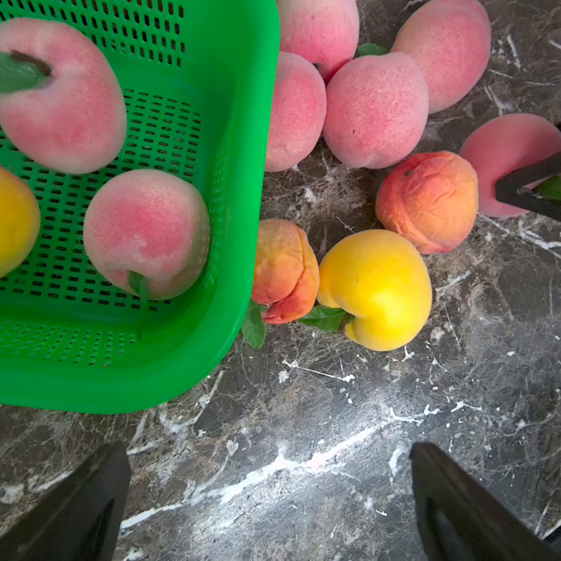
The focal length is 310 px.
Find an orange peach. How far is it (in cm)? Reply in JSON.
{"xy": [287, 279], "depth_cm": 20.1}
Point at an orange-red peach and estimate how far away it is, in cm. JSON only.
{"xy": [518, 139], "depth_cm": 23.9}
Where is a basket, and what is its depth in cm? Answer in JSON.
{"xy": [29, 340], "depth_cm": 18.2}
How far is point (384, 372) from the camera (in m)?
0.27
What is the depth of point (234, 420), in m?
0.24
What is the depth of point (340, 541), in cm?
24.6
